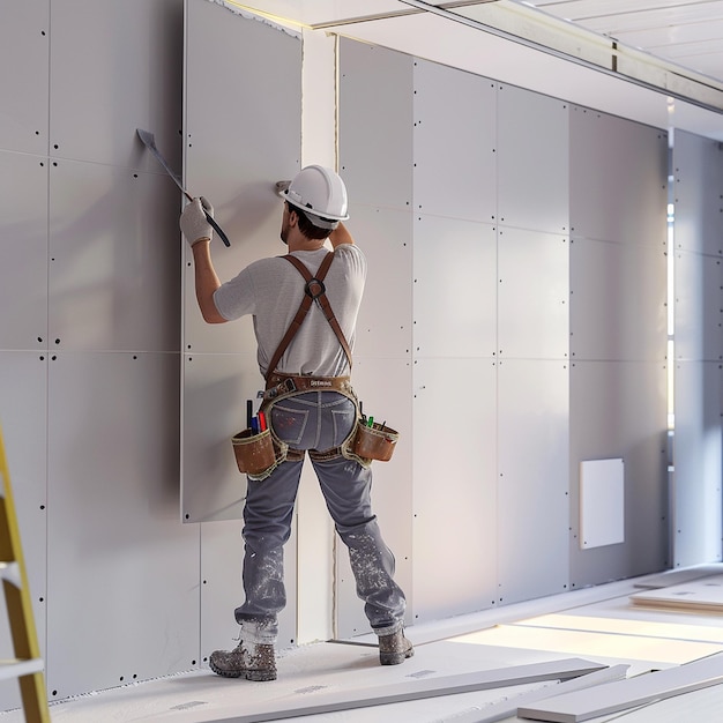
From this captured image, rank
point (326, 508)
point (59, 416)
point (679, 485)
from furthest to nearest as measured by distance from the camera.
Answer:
1. point (679, 485)
2. point (326, 508)
3. point (59, 416)

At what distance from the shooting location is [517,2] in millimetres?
5004

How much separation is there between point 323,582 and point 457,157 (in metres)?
1.93

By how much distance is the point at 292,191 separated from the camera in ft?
14.0

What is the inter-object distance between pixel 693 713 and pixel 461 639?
1406 mm

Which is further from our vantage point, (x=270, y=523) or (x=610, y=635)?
(x=610, y=635)

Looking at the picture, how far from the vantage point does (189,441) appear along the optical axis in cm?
418

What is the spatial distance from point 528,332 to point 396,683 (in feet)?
7.79

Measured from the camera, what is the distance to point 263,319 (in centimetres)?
416

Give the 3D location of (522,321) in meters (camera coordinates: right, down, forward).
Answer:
(0.74, -0.18, 6.00)

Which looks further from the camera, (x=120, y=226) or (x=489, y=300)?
(x=489, y=300)

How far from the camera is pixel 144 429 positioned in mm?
4133

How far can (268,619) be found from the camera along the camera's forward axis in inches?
163

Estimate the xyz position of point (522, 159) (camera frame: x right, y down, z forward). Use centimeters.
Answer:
(74, -93, 600)

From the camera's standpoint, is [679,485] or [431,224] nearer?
[431,224]

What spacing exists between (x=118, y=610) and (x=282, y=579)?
0.52 meters

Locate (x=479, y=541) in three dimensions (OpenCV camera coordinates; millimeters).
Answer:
(517, 785, 5699)

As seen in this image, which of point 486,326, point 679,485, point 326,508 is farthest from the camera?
point 679,485

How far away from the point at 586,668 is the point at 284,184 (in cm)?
193

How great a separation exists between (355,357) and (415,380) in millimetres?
410

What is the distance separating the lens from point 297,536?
4.73 meters

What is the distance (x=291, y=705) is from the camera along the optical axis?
372cm

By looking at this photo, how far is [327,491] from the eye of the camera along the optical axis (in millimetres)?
4359
